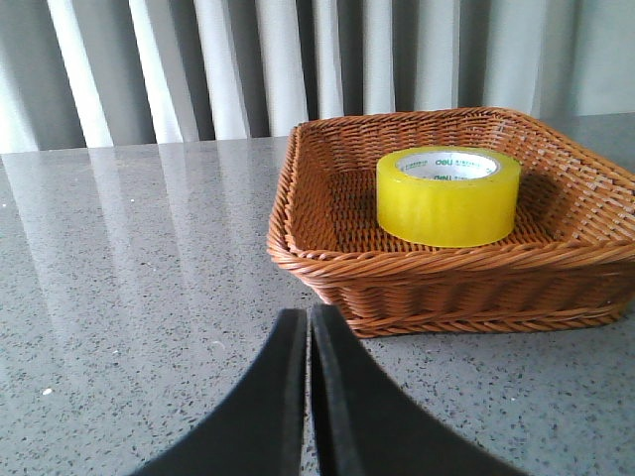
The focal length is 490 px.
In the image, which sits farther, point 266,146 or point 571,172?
point 266,146

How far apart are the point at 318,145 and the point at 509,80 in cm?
36.9

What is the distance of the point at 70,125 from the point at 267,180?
0.41 metres

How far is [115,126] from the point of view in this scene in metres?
0.76

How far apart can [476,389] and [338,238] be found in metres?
0.18

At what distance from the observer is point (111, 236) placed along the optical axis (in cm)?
46.0

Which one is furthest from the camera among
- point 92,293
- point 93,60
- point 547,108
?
point 547,108

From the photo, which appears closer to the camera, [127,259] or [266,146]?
[127,259]

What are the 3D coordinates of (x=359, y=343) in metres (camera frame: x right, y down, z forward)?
(0.008, 0.024, 0.092)

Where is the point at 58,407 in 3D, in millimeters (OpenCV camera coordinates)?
(-139, 102, 262)

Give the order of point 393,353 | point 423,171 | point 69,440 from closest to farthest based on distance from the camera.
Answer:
1. point 69,440
2. point 393,353
3. point 423,171

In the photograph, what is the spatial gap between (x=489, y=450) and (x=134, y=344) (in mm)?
212

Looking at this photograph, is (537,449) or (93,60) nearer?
(537,449)

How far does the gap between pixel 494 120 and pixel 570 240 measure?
0.21 m

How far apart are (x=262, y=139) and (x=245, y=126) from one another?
35 millimetres

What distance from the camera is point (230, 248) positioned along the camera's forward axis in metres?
0.42

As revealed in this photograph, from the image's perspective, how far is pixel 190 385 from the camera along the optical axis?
27.0 cm

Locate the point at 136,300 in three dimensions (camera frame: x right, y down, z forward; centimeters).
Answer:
(-13.1, 6.1, 35.3)

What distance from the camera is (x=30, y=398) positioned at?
27.0cm

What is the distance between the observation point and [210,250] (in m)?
0.42

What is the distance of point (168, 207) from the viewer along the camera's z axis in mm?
516

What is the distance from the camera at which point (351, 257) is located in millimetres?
256

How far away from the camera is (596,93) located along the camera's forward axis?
0.75 metres
